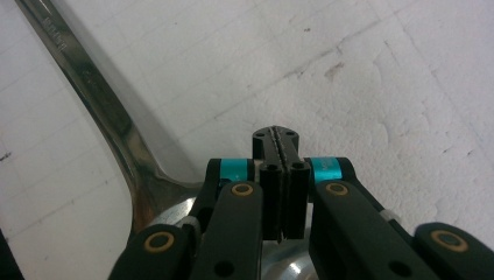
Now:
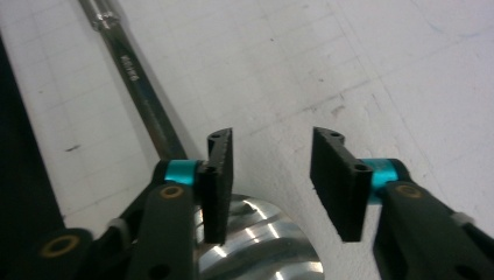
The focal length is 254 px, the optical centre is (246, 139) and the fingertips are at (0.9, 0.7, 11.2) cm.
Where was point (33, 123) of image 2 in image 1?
out of view
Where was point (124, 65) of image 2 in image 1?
[48, 31]
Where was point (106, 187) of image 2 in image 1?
[48, 201]
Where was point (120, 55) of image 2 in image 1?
[42, 18]
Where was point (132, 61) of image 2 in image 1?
[55, 24]
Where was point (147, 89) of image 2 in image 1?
[83, 61]
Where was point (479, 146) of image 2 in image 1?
out of view
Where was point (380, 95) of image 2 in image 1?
[397, 40]
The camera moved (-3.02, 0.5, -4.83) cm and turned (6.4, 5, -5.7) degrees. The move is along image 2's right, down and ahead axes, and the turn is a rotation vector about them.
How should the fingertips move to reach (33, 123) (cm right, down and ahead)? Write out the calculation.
Match in image 1: out of view, so can't triangulate
Depth by eye: about 18.5 cm
Right of the camera: about -15.7 cm
Down from the camera: about -1.2 cm
From the fingertips = (right, down, depth) - fingertips = (-15.7, -1.2, 18.5) - (0.9, 0.7, 11.2) = (-16.6, -1.9, 7.3) cm
Would the fingertips close on that exact spot? no
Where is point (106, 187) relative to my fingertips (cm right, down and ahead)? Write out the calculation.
Match in image 1: (48, 201)
Lens distortion: small
With the camera's turn undone = (48, 201) rotated by (-6.4, -5, 5.7) degrees = (-5, 215)
Parallax in x = -5 - 106 = -111 px
Pixels from centre = -5 - 246 = -251 px
Depth = (focal length * move right - pixels from centre * move ahead) / parallax = (254 * (-3.02) - (-251) * (-4.83)) / (-111) = (-767.08 - 1212.33) / (-111) = -1979.41 / (-111) = 17.8 cm
Right of the camera = (x - centre x) * depth / focal length = (106 - 246) * 17.8 / 254 = -9.8 cm
Down from the camera = (y - centre y) * depth / focal length = (187 - 139) * 17.8 / 254 = 3.4 cm
From the fingertips = (right, down, depth) - fingertips = (-9.8, 3.4, 17.8) - (0.9, 0.7, 11.2) = (-10.7, 2.7, 6.6) cm
Would the fingertips close on that exact spot? no
